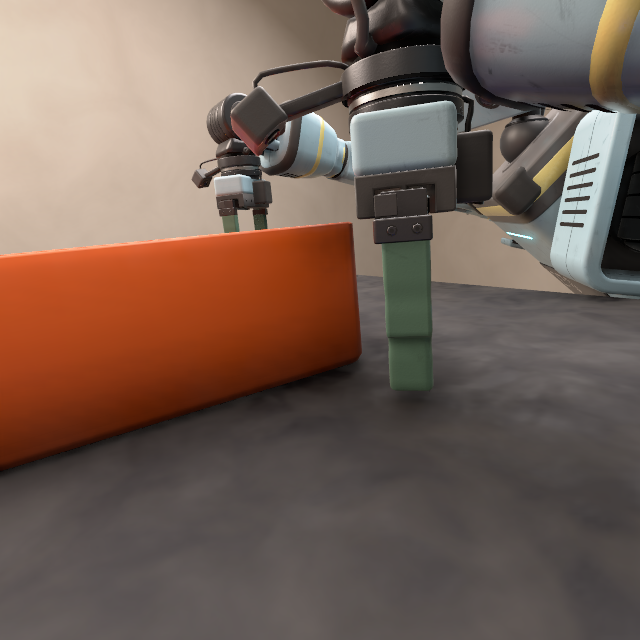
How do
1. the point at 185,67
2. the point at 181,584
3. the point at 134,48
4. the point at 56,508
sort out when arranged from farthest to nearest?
the point at 185,67, the point at 134,48, the point at 56,508, the point at 181,584

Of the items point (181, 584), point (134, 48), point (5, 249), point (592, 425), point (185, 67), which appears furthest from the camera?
point (185, 67)

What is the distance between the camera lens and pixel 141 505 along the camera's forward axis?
0.482 ft

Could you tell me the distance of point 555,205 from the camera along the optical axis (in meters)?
0.477

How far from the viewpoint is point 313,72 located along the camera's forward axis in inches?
94.45

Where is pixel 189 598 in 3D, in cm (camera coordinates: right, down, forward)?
(-3.4, 7.2, 10.7)

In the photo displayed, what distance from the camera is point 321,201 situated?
2.548 meters

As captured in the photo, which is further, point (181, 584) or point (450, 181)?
point (450, 181)

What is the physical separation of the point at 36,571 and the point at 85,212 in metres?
2.122

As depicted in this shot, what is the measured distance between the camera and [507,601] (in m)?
0.098

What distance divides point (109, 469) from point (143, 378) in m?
0.043

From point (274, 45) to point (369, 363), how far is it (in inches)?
99.08

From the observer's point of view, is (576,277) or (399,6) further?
(576,277)

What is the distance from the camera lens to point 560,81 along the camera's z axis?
14.8cm

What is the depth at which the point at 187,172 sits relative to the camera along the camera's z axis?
211.7 cm

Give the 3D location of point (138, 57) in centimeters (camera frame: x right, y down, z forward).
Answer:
(-84.2, -121.8, 193.2)

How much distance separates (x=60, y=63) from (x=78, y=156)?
1.235 ft

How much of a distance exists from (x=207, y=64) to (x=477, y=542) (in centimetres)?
246.8

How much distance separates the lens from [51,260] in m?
0.173

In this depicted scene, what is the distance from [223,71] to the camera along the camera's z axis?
7.015 ft

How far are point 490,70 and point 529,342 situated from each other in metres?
0.180

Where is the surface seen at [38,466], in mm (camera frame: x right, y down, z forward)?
(-122, 63, 180)

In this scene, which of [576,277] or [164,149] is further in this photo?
[164,149]
